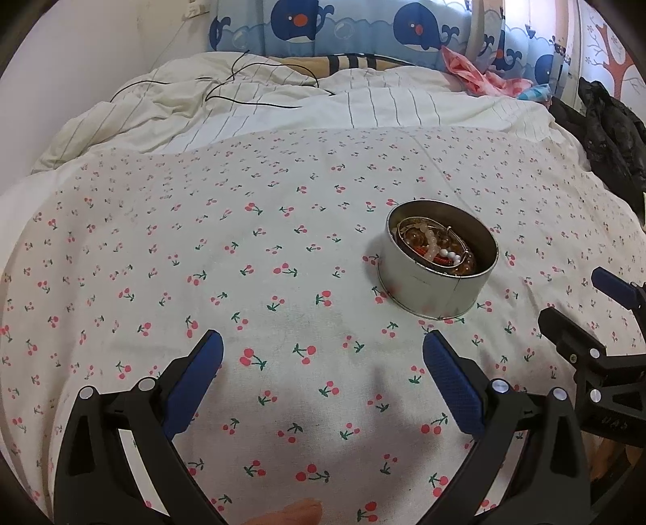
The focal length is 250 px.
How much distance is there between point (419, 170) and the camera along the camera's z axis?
1.017ft

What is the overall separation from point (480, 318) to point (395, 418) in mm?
108

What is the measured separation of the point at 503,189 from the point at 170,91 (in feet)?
2.599

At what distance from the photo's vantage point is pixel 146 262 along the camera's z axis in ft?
0.671

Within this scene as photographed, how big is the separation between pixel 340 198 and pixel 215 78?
2.130 ft

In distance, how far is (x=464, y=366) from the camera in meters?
0.078

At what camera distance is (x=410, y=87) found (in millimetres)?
620

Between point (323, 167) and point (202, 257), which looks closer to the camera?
point (202, 257)

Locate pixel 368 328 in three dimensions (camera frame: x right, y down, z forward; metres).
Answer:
(0.033, 0.045, 0.167)

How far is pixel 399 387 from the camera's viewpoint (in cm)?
13.8

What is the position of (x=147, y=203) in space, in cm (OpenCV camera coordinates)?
(-23.5, -8.1, 27.0)

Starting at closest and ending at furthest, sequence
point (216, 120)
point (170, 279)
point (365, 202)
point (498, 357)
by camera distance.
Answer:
point (498, 357) < point (170, 279) < point (365, 202) < point (216, 120)

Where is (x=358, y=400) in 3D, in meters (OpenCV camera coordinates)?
(0.023, 0.084, 0.134)

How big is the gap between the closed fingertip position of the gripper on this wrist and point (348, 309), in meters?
0.051

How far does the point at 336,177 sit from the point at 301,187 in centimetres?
5.0

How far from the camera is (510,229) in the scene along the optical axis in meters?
0.225

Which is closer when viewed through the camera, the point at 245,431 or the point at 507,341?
the point at 245,431

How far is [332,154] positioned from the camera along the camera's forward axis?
33.7 centimetres

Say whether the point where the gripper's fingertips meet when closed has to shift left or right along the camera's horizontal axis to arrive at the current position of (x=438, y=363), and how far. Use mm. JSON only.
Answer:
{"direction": "right", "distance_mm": 52}

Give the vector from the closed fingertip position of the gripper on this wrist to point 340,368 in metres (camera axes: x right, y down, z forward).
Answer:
(0.012, 0.032, 0.018)

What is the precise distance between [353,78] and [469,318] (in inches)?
30.97

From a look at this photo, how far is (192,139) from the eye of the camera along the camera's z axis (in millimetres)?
440

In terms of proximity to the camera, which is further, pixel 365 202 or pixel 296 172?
pixel 296 172

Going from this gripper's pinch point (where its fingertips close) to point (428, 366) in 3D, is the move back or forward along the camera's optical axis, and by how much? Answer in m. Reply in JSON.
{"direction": "back", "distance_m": 0.024}

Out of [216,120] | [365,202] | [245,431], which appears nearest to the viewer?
[245,431]

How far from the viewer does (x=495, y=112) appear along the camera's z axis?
0.481 m

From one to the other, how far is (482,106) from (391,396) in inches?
29.72
